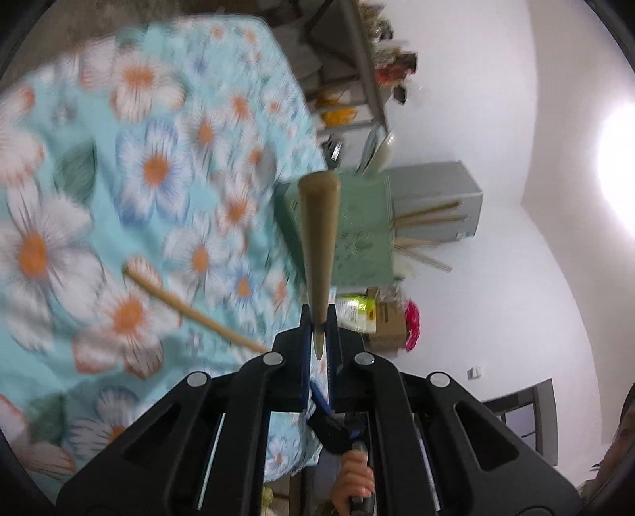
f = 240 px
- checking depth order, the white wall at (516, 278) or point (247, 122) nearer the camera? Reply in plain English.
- Between point (247, 122) and the white wall at (516, 278), the nearer to the camera turns out to be point (247, 122).
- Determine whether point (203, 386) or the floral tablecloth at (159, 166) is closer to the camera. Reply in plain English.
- For point (203, 386) versus the floral tablecloth at (159, 166), closer to the camera is point (203, 386).
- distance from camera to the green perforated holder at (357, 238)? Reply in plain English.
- The camera is separated from the green perforated holder at (357, 238) by 30.8 cm.
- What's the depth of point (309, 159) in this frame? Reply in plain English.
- The picture puts point (309, 159) at a depth of 43.7 cm.
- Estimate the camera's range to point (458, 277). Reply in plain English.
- In this image, the depth of point (458, 277) is roughly 213.7 cm.
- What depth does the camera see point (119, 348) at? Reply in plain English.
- In this image, the depth of point (119, 348) is roughly 8.2 cm.
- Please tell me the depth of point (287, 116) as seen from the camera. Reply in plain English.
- In camera coordinates, point (287, 116) has a depth of 33.2 cm.
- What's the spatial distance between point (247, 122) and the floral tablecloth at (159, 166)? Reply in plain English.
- Taking depth into account, point (247, 122) and the floral tablecloth at (159, 166) are 12.2 cm apart.
